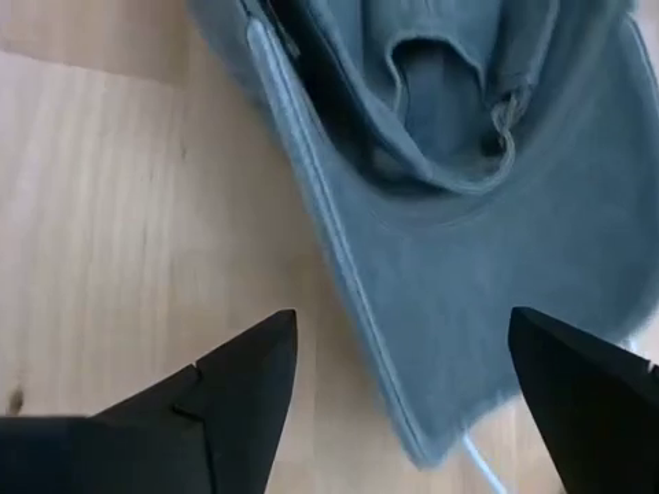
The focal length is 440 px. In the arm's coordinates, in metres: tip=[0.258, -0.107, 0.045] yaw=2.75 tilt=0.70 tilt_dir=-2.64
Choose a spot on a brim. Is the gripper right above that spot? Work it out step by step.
Brim: at (556, 246)
Spot straight below the gripper: (319, 324)
Error right in the picture ≈ 0.089 m
Error up in the picture ≈ 0.030 m
Picture right, in the arm's axes = (cos(yaw), sin(yaw)) = (cos(2.75), sin(2.75)) = (-0.924, 0.382)
Picture up, in the arm's axes = (-sin(yaw), cos(yaw)) = (-0.382, -0.924)
Move = error right · picture right + error up · picture up = 0.089 · (-0.924, 0.382) + 0.030 · (-0.382, -0.924) = (-0.094, 0.006) m
Goal = tip + move = (0.258, -0.107) + (-0.094, 0.006) = (0.164, -0.101) m
Length of the move = √((-0.094)² + 0.006²) = 0.094 m
Lined up (within 0.02 m)? 0.094 ≥ 0.02, so no
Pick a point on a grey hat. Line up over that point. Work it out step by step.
Grey hat: at (464, 111)
Spot straight below the gripper: (319, 324)
Error right in the picture ≈ 0.052 m
Error up in the picture ≈ 0.082 m
Picture right, in the arm's axes = (cos(yaw), sin(yaw)) = (cos(2.75), sin(2.75)) = (-0.924, 0.382)
Picture up, in the arm's axes = (-sin(yaw), cos(yaw)) = (-0.382, -0.924)
Move = error right · picture right + error up · picture up = 0.052 · (-0.924, 0.382) + 0.082 · (-0.382, -0.924) = (-0.079, -0.056) m
Goal = tip + move = (0.258, -0.107) + (-0.079, -0.056) = (0.179, -0.163) m
Length of the move = √((-0.079)² + (-0.056)²) = 0.097 m
Lined up already (within 0.02 m)? 0.097 ≥ 0.02, so no
